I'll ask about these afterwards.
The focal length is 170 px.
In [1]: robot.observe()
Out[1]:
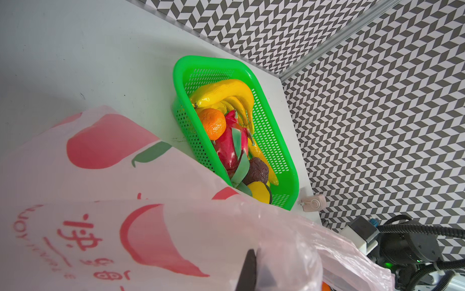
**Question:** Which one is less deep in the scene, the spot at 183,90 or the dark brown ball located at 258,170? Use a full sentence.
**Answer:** Of the dark brown ball located at 258,170 and the spot at 183,90, the one nearer the lens is the spot at 183,90.

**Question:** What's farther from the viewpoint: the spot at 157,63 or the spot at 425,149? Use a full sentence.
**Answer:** Of the spot at 157,63 and the spot at 425,149, the one sitting further away is the spot at 425,149.

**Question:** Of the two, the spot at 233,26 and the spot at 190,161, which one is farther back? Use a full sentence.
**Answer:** From the camera's viewpoint, the farther of the spot at 233,26 and the spot at 190,161 is the spot at 233,26.

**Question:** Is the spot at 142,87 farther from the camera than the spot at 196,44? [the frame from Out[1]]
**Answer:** No.

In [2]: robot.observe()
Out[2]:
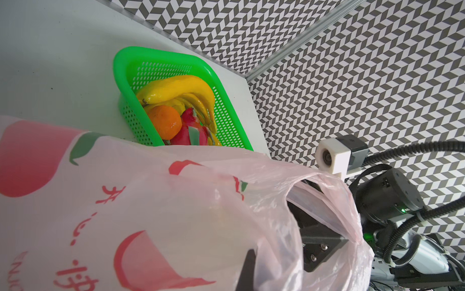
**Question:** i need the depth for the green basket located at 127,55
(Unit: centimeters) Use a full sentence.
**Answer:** The depth of the green basket located at 127,55 is 30.9 cm.

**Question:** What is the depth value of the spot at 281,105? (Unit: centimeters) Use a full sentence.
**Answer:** From the lens, the spot at 281,105 is about 82.0 cm away.

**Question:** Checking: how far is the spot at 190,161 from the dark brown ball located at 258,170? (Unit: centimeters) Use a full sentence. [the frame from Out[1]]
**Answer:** The distance of the spot at 190,161 from the dark brown ball located at 258,170 is about 24.0 cm.

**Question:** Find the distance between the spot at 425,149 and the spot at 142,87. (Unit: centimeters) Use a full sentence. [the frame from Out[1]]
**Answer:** A string stretched from the spot at 425,149 to the spot at 142,87 would measure 87.0 cm.

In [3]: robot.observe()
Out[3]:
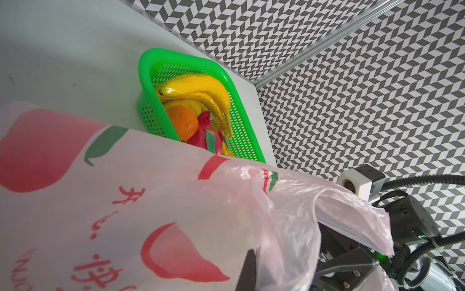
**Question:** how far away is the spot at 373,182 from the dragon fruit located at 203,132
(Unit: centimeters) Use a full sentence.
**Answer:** The distance separating the dragon fruit located at 203,132 and the spot at 373,182 is roughly 28.8 cm.

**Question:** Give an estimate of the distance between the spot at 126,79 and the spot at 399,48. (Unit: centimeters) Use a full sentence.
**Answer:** The vector from the spot at 126,79 to the spot at 399,48 has a length of 86.0 cm.

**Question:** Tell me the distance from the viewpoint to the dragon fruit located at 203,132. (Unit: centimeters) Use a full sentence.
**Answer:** The distance from the camera to the dragon fruit located at 203,132 comes out to 35.4 cm.

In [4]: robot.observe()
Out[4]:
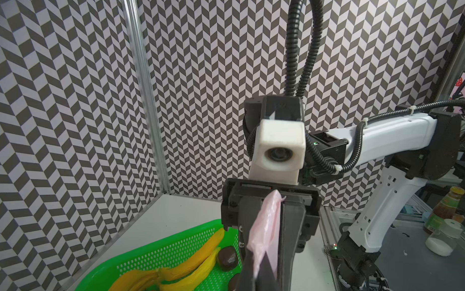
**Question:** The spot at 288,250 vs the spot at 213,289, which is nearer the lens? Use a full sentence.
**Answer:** Between the spot at 288,250 and the spot at 213,289, the one that comes first in depth is the spot at 288,250.

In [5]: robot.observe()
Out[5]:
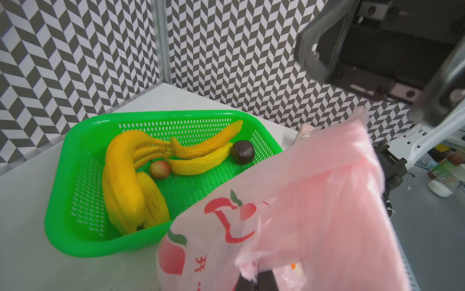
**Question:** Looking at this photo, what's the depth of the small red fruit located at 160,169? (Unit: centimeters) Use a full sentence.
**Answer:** The camera sees the small red fruit located at 160,169 at a depth of 36.1 cm.

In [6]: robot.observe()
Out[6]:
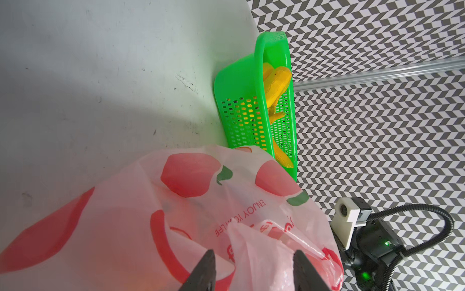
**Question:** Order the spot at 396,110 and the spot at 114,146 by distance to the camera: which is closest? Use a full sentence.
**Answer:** The nearer to the camera, of the spot at 396,110 and the spot at 114,146, is the spot at 114,146.

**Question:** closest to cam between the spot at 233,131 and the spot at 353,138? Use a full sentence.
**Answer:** Checking the spot at 233,131 against the spot at 353,138, the one with less depth is the spot at 233,131.

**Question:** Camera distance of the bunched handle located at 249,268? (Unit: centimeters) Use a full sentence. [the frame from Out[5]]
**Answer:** Measured from the camera, the bunched handle located at 249,268 is 7.2 cm away.

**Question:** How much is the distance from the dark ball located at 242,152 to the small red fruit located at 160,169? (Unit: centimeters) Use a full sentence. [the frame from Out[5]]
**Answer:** The estimated distance from the small red fruit located at 160,169 to the dark ball located at 242,152 is 18.7 cm.

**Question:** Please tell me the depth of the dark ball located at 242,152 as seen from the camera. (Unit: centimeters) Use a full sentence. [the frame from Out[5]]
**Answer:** The camera depth at the dark ball located at 242,152 is 42.1 cm.

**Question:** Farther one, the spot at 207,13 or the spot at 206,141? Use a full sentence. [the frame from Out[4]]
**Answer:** Given the spot at 207,13 and the spot at 206,141, the farther one from the lens is the spot at 206,141.

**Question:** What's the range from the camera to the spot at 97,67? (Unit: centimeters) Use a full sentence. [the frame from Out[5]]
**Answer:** The camera depth at the spot at 97,67 is 49.2 cm.

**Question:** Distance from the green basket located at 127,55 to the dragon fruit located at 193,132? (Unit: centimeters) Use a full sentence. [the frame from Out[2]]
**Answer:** The dragon fruit located at 193,132 and the green basket located at 127,55 are 15.1 cm apart.

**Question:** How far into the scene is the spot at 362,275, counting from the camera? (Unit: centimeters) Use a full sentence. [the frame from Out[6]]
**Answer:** Seen from the camera, the spot at 362,275 lies at a depth of 29.7 cm.

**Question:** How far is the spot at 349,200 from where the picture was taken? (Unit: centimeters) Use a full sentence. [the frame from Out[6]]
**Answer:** The range from the camera to the spot at 349,200 is 26.8 cm.

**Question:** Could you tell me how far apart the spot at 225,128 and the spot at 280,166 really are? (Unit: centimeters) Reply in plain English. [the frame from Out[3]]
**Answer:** Straight-line distance, the spot at 225,128 to the spot at 280,166: 49.1 cm.

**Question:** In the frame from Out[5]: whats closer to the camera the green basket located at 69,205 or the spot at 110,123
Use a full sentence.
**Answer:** Of the green basket located at 69,205 and the spot at 110,123, nearest the camera position is the green basket located at 69,205.

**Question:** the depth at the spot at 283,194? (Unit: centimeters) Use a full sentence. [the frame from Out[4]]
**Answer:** The z-distance from the camera to the spot at 283,194 is 15.9 cm.

